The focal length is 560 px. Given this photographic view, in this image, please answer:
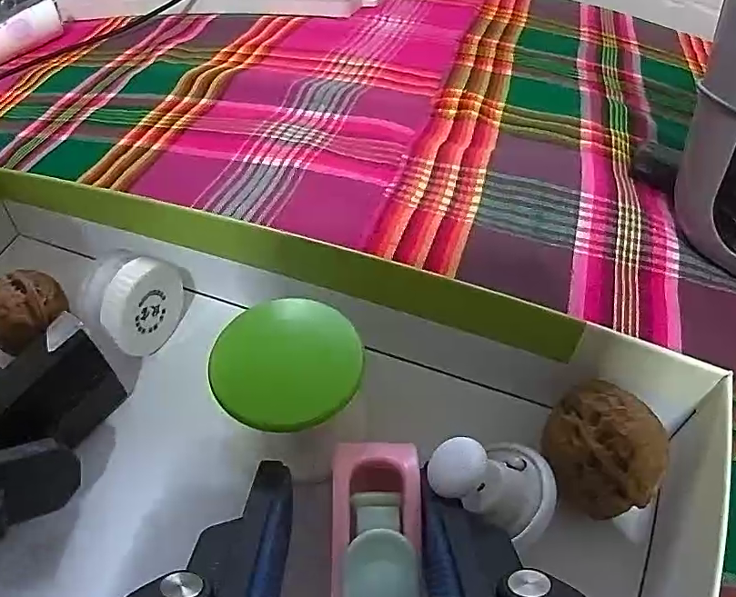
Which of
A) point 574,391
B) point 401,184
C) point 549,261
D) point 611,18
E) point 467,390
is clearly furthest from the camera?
point 611,18

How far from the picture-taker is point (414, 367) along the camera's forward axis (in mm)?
147

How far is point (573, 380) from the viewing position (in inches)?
4.99

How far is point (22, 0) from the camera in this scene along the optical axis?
0.415 meters

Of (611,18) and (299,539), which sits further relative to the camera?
(611,18)

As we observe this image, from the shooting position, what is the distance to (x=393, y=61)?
10.80 inches

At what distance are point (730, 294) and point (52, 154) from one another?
290 millimetres

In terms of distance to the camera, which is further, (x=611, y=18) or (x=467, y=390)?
(x=611, y=18)

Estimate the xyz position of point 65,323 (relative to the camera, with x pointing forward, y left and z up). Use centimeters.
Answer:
(12.7, 7.6, -0.5)

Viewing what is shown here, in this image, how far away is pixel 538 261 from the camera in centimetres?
17.8

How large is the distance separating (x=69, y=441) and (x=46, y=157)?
161 millimetres

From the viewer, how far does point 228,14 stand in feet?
1.087

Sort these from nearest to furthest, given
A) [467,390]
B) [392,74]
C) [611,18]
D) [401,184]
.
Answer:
[467,390], [401,184], [392,74], [611,18]

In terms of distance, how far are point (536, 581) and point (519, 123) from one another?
0.204 metres

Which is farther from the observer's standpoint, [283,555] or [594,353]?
[594,353]

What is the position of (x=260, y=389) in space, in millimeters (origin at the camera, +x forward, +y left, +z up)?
(112, 22, -18)

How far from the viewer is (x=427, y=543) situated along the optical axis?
0.312 feet

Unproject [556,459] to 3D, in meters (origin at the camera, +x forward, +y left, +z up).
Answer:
(0.113, -0.041, -0.034)

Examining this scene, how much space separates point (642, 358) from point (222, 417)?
10.4 centimetres

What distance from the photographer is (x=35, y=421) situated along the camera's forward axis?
11.7 centimetres

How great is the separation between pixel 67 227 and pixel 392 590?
153mm

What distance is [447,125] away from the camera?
9.07 inches

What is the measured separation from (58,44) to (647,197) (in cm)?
38.8
